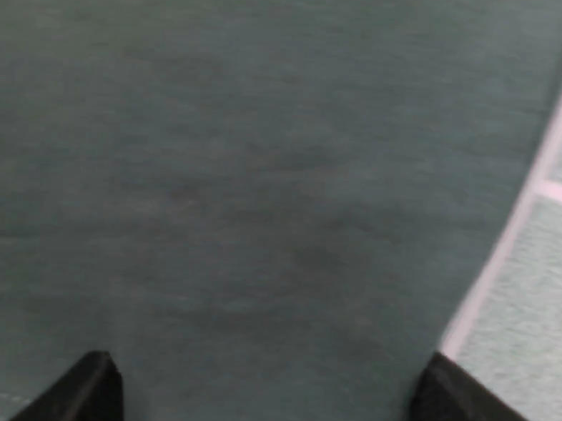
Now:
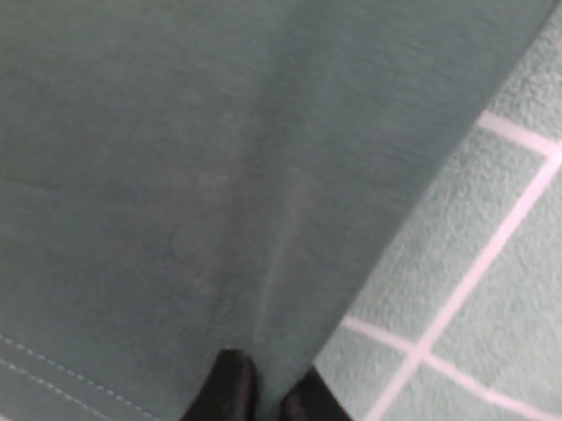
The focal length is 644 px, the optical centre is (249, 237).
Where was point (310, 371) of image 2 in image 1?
on the gripper
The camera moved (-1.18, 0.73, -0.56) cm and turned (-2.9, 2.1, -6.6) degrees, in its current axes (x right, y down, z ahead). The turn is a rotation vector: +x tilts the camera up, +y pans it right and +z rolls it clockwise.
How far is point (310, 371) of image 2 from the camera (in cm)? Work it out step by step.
In image 1: it moves with the camera, so can't triangulate
Depth: about 10.5 cm
